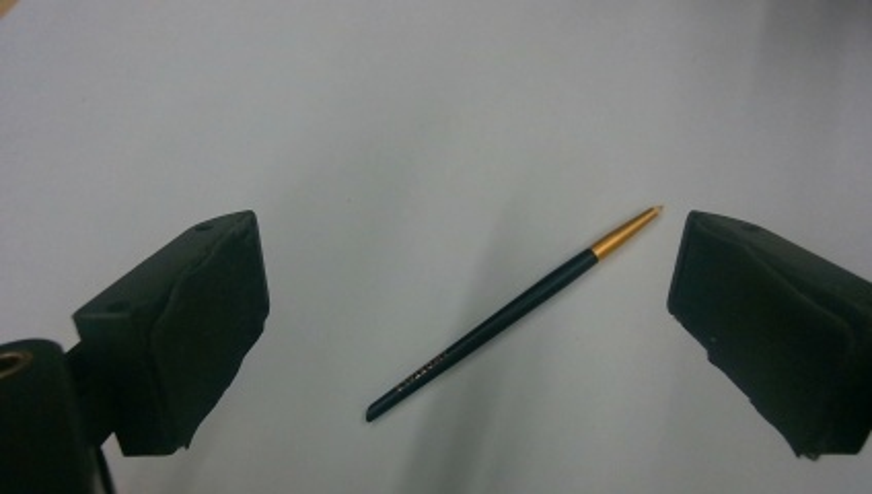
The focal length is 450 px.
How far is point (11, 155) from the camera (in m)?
0.212
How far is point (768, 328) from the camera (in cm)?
6.9
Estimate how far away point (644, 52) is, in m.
0.229
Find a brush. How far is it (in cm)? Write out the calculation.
Position in the image: (511, 315)
Endpoints: (367, 414), (660, 208)
Size in pixels = sqrt((660 - 367)**2 + (414 - 208)**2) = 358 px
Actual size ~ 14.8 cm
Depth = focal length * actual size / size in pixels = 450 * 14.8 / 358 = 18.6 cm
